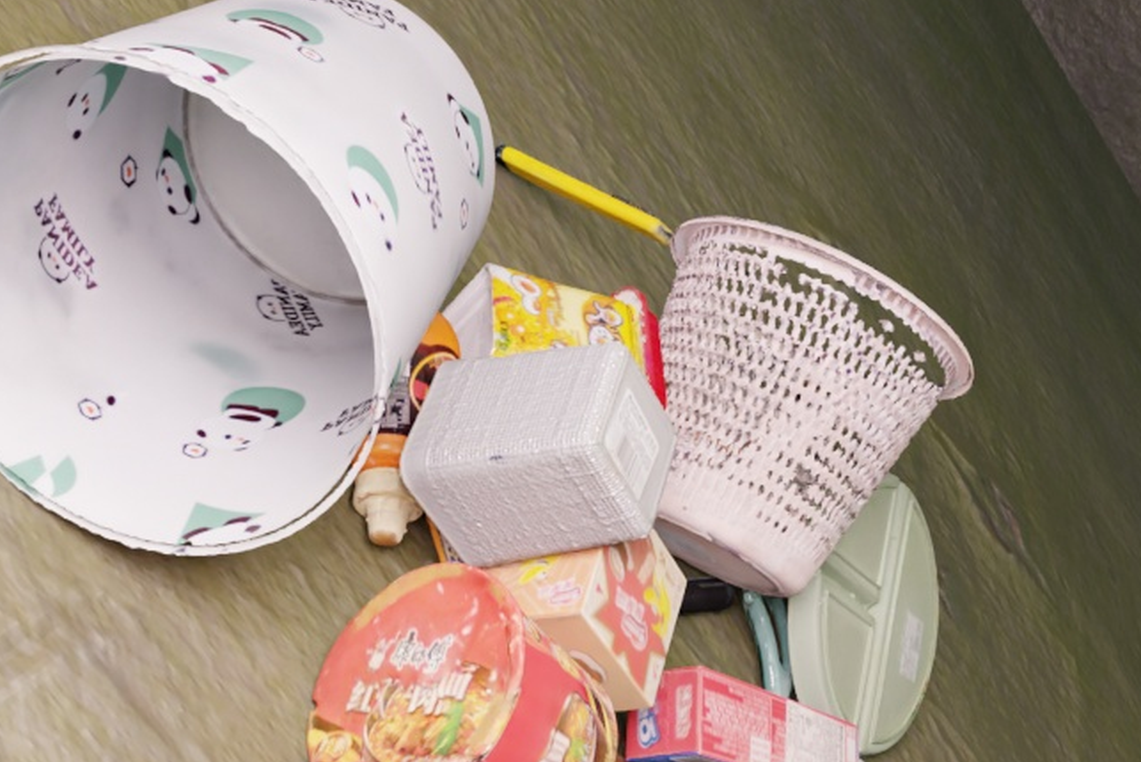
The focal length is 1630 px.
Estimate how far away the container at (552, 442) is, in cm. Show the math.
Edges: (402, 456), (672, 456)
Physical size ≈ 14.4 cm
Size in the image = 672 - 402 = 270 px
Depth = focal length · physical size / size in the image = 1630 · 14.4 / 270 = 86.9 cm
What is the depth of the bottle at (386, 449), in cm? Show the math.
Edges: (439, 314), (383, 547)
Physical size ≈ 13.9 cm
Size in the image = √((439 - 383)² + (547 - 314)²) = 240 px
Depth = focal length · physical size / size in the image = 1630 · 13.9 / 240 = 94.4 cm
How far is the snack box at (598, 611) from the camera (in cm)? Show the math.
Edges: (515, 562), (650, 706)
Physical size ≈ 11.2 cm
Size in the image = √((650 - 515)² + (706 - 562)²) = 197 px
Depth = focal length · physical size / size in the image = 1630 · 11.2 / 197 = 92.7 cm
